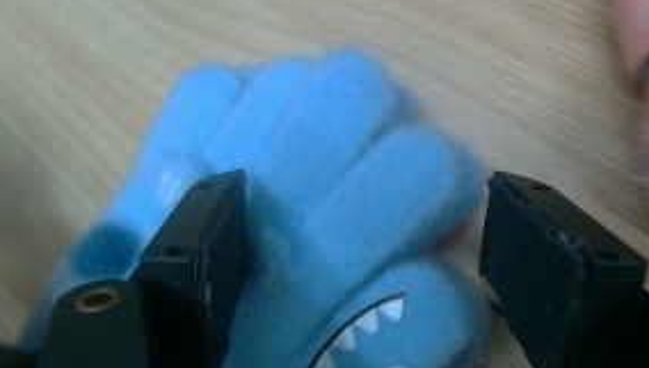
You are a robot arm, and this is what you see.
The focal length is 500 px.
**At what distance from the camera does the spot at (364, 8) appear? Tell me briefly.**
Somewhere near 0.147 meters.

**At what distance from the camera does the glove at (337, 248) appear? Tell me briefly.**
Somewhere near 0.094 meters.

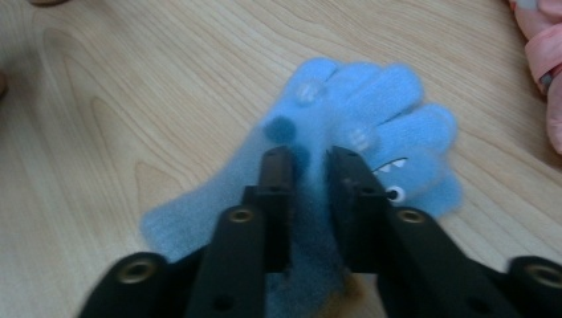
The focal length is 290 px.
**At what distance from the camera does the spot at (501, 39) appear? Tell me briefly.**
Somewhere near 0.154 meters.

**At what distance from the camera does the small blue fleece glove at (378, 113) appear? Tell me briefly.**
Somewhere near 0.107 meters.

